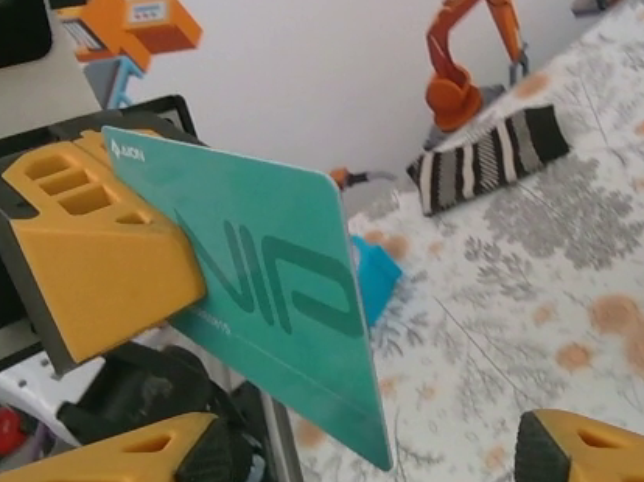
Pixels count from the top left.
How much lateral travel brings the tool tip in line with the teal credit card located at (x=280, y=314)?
left by 1.6 cm
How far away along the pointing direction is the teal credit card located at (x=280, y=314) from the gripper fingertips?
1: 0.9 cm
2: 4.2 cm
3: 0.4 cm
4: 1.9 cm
4
